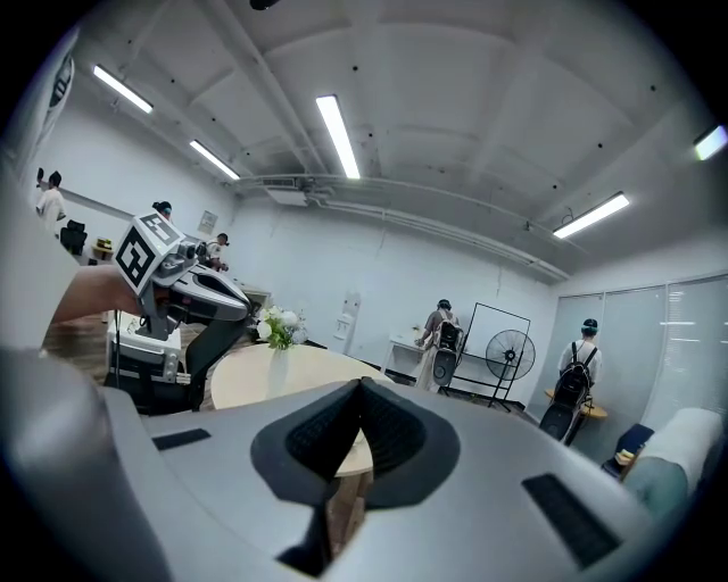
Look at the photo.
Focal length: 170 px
1. Can you tell me which is farther away, the table seen at (274, 376) or pixel (503, 218)?
A. the table seen at (274, 376)
B. pixel (503, 218)
B
2. Out of pixel (361, 230) and pixel (347, 169), which one is the farther away?
A. pixel (361, 230)
B. pixel (347, 169)
A
3. nearer the camera? pixel (430, 174) or pixel (305, 208)
A. pixel (430, 174)
B. pixel (305, 208)
A
4. Tell me the distance between pixel (361, 230) and the table seen at (274, 376).
A. 18.0 ft
B. 10.1 ft
C. 57.6 ft
D. 32.2 ft
B
5. Tell me how far into the scene pixel (358, 284) sits, measured from the camera.
A. 17.8 ft
B. 10.2 ft
B
